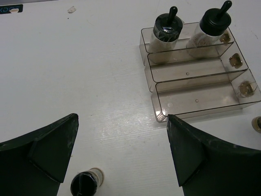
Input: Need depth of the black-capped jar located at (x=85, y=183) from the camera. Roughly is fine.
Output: The camera is 24 cm from the black-capped jar located at (x=85, y=183).
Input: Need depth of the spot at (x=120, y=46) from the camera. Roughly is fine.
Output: The camera is 46 cm from the spot at (x=120, y=46).
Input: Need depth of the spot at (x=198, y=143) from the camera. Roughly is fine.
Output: The camera is 8 cm from the spot at (x=198, y=143).
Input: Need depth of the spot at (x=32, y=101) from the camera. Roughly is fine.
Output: The camera is 40 cm from the spot at (x=32, y=101).
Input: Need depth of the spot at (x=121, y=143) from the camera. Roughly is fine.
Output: The camera is 37 cm from the spot at (x=121, y=143).
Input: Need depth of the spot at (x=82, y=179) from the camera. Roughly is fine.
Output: The camera is 24 cm from the spot at (x=82, y=179).
